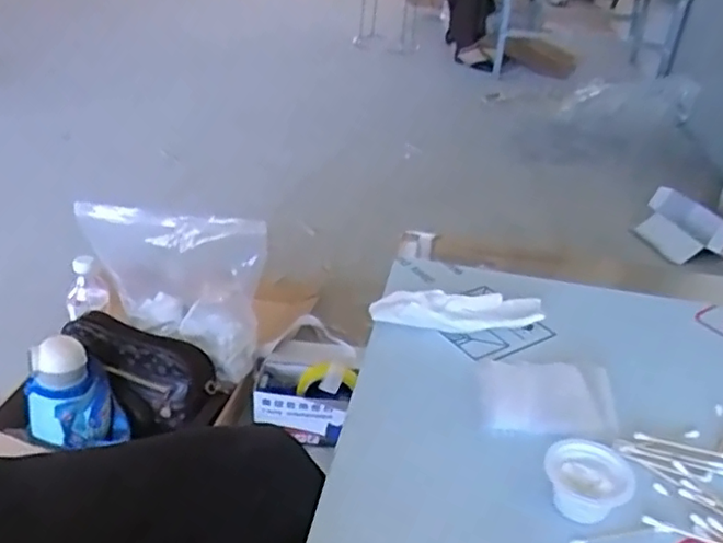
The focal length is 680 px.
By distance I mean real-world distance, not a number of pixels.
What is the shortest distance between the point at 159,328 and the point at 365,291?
20.09 inches

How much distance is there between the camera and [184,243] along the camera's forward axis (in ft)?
3.311

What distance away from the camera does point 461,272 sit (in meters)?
0.685

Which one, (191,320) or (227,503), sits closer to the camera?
(227,503)

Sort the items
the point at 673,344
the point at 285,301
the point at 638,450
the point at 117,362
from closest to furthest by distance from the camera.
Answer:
the point at 638,450, the point at 673,344, the point at 117,362, the point at 285,301

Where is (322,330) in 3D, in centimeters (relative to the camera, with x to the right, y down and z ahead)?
(-7.1, 10.7, 124.7)

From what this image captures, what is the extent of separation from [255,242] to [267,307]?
0.466m

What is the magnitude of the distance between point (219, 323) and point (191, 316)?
4.5 cm

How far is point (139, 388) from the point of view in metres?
1.014

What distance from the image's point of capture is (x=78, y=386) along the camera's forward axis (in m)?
0.936

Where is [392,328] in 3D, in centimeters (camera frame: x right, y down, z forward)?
(2.7, 4.9, 58.1)

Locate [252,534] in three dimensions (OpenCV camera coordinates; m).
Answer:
(-0.068, 0.163, 0.422)

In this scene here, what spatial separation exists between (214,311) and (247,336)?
6.5 cm

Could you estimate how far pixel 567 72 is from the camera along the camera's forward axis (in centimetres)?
274.9

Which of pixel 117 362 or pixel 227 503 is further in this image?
pixel 117 362

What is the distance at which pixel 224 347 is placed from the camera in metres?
1.073

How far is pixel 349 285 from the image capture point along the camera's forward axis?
1.493 m

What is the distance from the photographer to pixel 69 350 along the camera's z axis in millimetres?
942

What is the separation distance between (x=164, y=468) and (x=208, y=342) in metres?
0.661

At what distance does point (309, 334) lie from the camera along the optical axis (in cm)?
126.5

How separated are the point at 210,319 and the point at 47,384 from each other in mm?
247

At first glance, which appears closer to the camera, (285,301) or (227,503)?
(227,503)

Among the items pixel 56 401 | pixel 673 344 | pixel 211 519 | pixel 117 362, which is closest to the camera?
pixel 211 519
